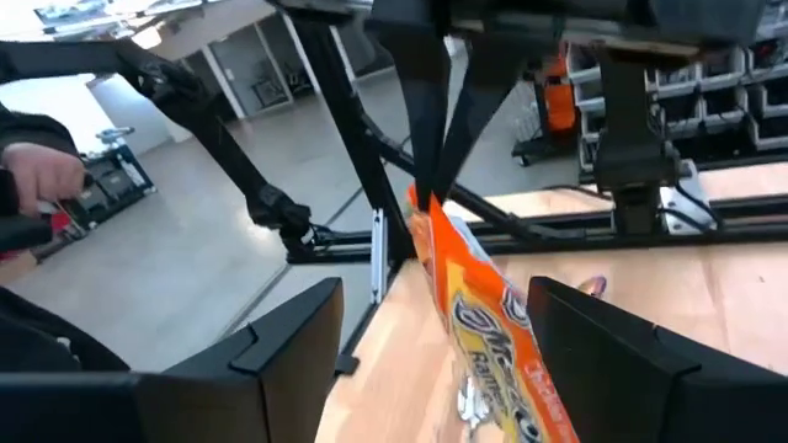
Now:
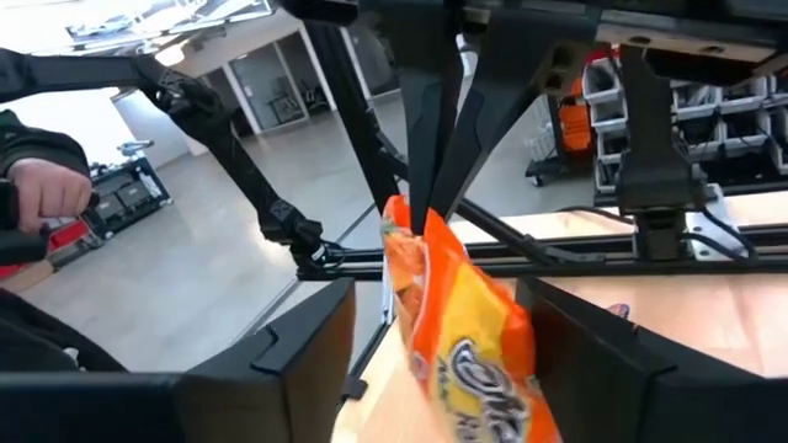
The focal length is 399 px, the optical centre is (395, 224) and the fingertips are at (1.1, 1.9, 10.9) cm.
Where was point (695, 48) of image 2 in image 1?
[640, 47]
